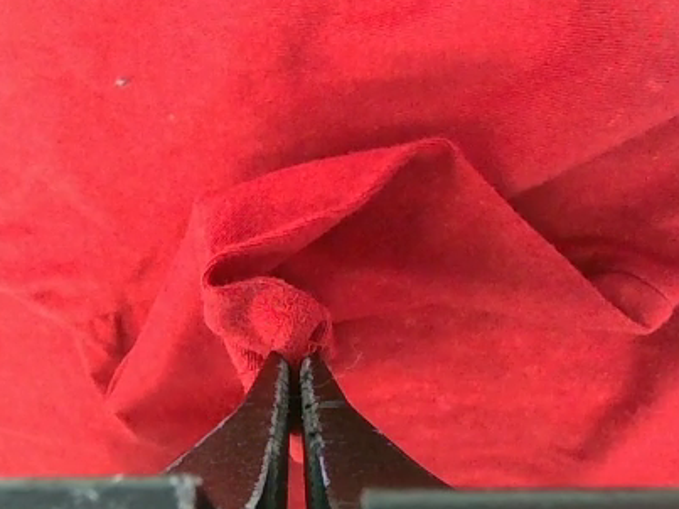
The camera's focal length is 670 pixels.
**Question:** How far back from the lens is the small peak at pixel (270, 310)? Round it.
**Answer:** The small peak at pixel (270, 310) has a depth from the camera of 6 inches.

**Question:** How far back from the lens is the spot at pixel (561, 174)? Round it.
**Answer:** The spot at pixel (561, 174) has a depth from the camera of 7 inches.

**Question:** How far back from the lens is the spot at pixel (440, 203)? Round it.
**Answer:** The spot at pixel (440, 203) has a depth from the camera of 7 inches.

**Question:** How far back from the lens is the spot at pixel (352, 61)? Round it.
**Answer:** The spot at pixel (352, 61) has a depth from the camera of 7 inches.

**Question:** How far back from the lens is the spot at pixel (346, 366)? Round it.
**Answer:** The spot at pixel (346, 366) has a depth from the camera of 9 inches.

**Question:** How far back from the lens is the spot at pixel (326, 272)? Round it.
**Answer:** The spot at pixel (326, 272) has a depth from the camera of 8 inches.

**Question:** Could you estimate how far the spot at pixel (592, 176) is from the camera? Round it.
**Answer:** Along the camera's viewing axis, the spot at pixel (592, 176) is 7 inches out.

